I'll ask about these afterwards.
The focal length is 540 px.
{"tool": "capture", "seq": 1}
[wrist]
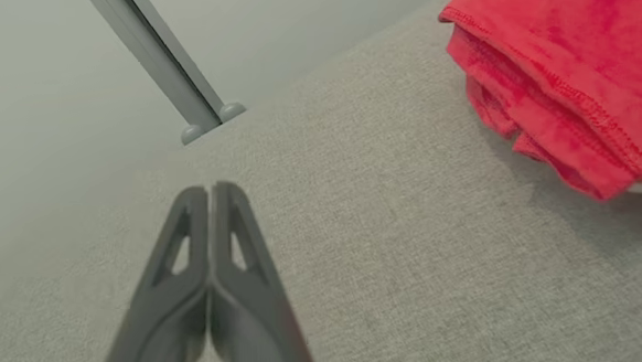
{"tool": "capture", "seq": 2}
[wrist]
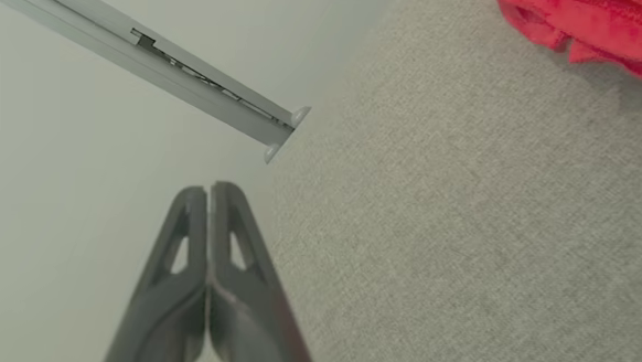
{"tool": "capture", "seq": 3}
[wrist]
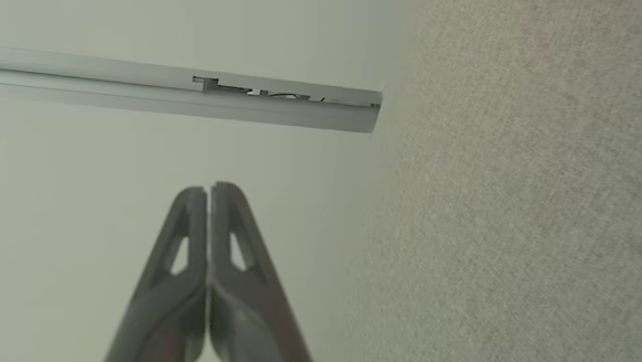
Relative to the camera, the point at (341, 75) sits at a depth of seventy-five centimetres.
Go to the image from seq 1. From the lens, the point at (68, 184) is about eighty-three centimetres away.
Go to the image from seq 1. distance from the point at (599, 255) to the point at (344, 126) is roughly eighteen centimetres
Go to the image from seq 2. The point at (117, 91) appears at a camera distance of seventy-three centimetres.
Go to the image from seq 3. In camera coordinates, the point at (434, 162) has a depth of thirty-three centimetres.
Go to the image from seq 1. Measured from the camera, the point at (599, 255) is twenty-three centimetres away.
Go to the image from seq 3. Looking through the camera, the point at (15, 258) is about seventy-eight centimetres away.
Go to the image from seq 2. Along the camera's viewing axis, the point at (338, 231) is thirty-three centimetres out.
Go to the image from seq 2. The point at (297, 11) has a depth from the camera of seventy-two centimetres.
